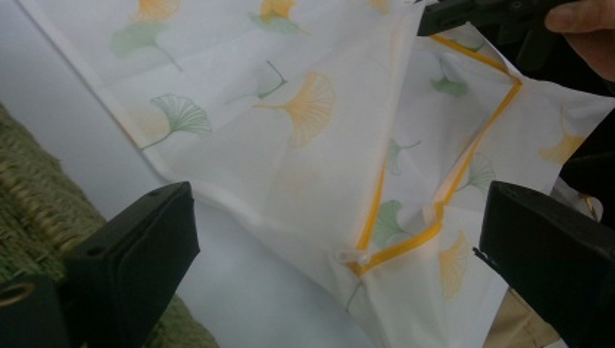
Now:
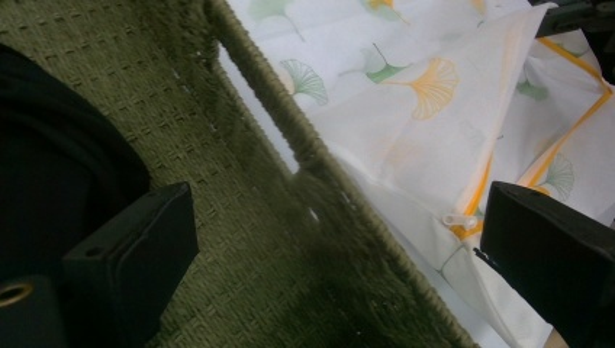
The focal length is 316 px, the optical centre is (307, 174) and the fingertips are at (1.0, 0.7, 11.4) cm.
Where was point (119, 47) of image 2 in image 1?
out of view
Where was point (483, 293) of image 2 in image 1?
[383, 335]
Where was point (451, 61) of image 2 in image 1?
[327, 76]
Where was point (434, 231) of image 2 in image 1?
[332, 269]
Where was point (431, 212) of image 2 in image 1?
[325, 249]
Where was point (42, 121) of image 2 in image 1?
out of view
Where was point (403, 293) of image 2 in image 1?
out of view
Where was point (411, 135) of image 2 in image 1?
[291, 165]
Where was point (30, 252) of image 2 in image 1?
out of view
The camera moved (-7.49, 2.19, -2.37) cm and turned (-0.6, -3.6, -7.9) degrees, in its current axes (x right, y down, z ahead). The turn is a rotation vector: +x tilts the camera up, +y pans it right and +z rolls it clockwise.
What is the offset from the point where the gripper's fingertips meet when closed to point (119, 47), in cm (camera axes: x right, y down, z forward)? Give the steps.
In image 1: out of view, so can't triangulate
Estimated depth ≈ 22.7 cm
Right of the camera ≈ -13.7 cm
Down from the camera ≈ -9.3 cm
Offset = (right, down, depth) - fingertips = (-13.7, -9.3, 22.7) - (1.0, 0.7, 11.4) = (-14.7, -10.0, 11.3) cm
If I closed now, would that point be between the fingertips? no
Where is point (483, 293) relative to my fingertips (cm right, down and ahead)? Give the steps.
In image 1: (383, 335)
Lens distortion: small
Without the rotation = (383, 335) rotated by (0.6, 3.6, 7.9) degrees = (381, 344)
Disparity in x = 381 - 483 = -102 px
Pixels from centre = 381 - 307 = 74 px
Depth = (focal length · move right - pixels from centre · move ahead) / disparity = (316 · (-7.49) - 74 · (-2.37)) / (-102) = (-2366.84 - (-175.38)) / (-102) = -2191.46 / (-102) = 21.5 cm
Right of the camera ≈ 12.1 cm
Down from the camera ≈ 8.2 cm
Offset = (right, down, depth) - fingertips = (12.1, 8.2, 21.5) - (1.0, 0.7, 11.4) = (11.1, 7.5, 10.1) cm
If I closed now, would that point be between the fingertips? no
